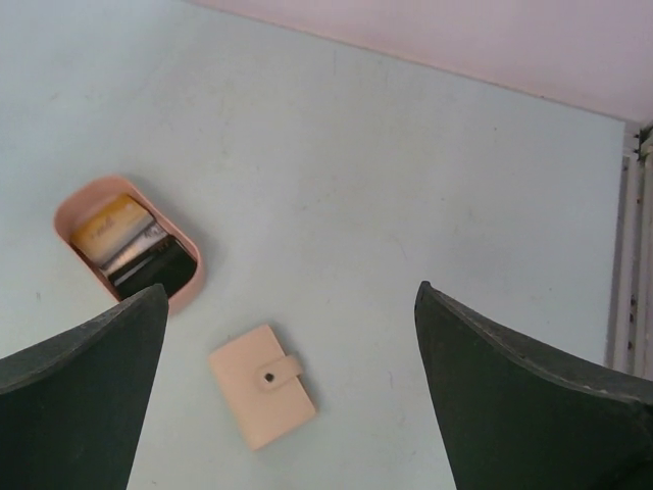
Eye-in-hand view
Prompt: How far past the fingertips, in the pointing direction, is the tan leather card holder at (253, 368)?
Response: 0.100m

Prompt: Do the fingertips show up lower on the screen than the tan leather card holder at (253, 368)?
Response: no

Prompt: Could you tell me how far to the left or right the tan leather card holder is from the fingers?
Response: 0.039m to the left

